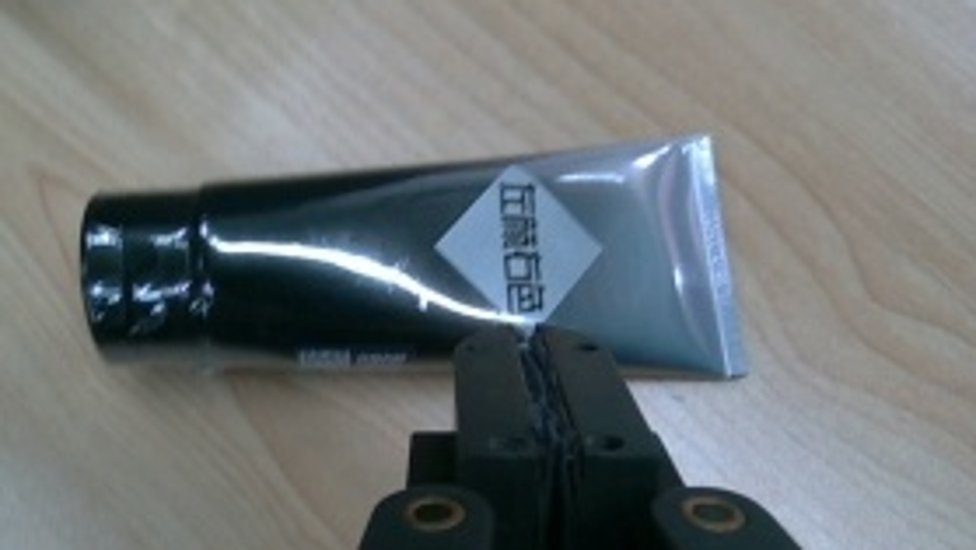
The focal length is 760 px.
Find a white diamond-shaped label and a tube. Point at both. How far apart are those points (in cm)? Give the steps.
White diamond-shaped label: at (515, 246), depth ≈ 16.7 cm
Tube: at (344, 267), depth ≈ 15.9 cm
Offset across the image ≈ 3.7 cm
Depth offset = 16.7 − 15.9 = 0.8 cm
Distance = √(offset across the image² + depth offset²) = √(3.7² + 0.8²) = 3.8 cm
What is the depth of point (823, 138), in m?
0.199
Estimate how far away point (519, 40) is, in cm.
20.4
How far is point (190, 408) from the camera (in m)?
0.180
